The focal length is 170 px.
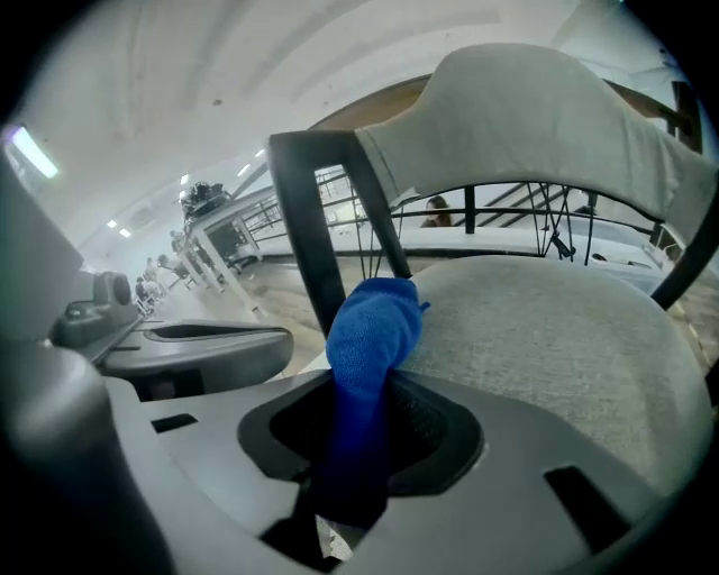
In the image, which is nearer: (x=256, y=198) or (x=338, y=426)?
(x=338, y=426)

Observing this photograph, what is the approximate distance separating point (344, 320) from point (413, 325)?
51 mm

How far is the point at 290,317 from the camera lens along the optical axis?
3.201ft

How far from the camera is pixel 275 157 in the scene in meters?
0.097

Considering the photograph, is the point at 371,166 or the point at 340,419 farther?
the point at 371,166

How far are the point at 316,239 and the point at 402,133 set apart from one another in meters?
0.192

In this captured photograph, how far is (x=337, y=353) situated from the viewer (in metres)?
0.097

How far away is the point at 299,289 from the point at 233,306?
787 mm

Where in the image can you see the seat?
(563, 337)

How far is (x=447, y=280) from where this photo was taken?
19.8 cm

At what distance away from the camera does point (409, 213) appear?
3.573ft

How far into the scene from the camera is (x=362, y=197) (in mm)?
182

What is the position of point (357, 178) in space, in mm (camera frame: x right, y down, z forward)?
(-3, -120, 168)

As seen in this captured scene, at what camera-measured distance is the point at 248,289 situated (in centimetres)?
156.0

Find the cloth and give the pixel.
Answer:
[371,337]

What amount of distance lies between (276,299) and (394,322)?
127.5cm

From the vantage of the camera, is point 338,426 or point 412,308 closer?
point 338,426

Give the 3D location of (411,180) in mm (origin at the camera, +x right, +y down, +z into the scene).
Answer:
(71, -150, 209)

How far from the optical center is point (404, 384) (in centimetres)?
7.9
